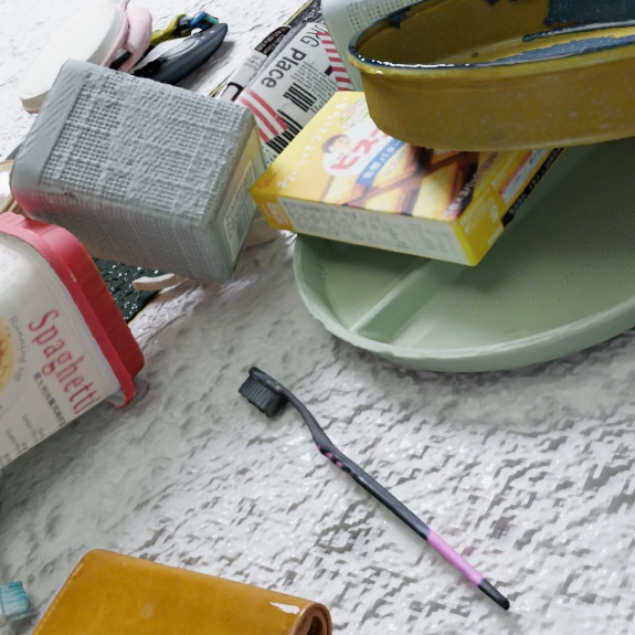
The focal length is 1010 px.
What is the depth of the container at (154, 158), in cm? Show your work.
Opposite edges: (18, 148), (257, 213)
Actual span across the view ≈ 13.9 cm
Span in the image = √((257 − 18)² + (213 − 148)²) = 248 px
Depth = focal length × actual span / span in the image = 1010 × 13.9 / 248 = 56.6 cm
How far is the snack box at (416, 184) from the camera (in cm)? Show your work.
Opposite edges: (250, 192), (558, 150)
Actual span across the view ≈ 15.7 cm
Span in the image = √((558 − 250)² + (192 − 150)²) = 311 px
Depth = focal length × actual span / span in the image = 1010 × 15.7 / 311 = 51.0 cm
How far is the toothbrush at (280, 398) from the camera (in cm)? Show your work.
Opposite edges: (240, 384), (510, 604)
Actual span across the view ≈ 14.8 cm
Span in the image = √((510 − 240)² + (604 − 384)²) = 348 px
Depth = focal length × actual span / span in the image = 1010 × 14.8 / 348 = 43.0 cm
